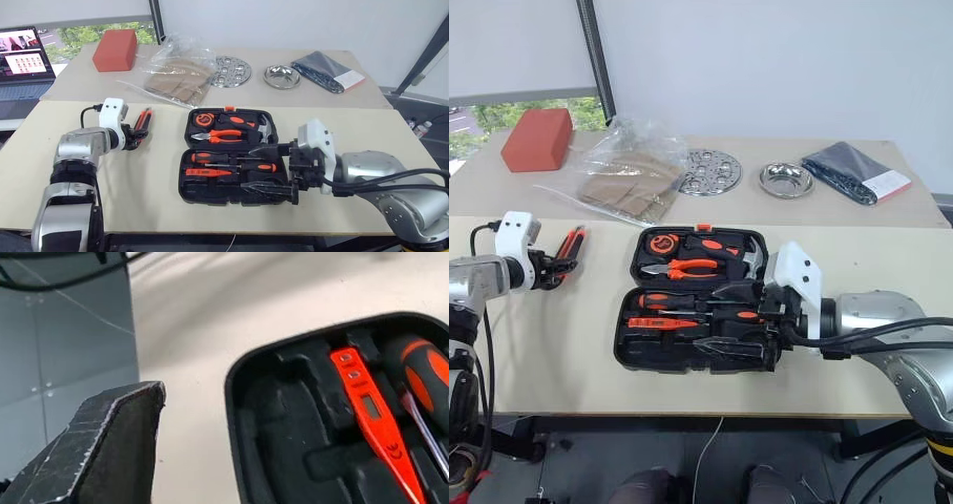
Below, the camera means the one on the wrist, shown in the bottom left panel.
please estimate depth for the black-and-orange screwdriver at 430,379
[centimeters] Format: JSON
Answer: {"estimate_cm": 25.2}
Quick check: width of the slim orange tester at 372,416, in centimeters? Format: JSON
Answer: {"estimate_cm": 1.8}
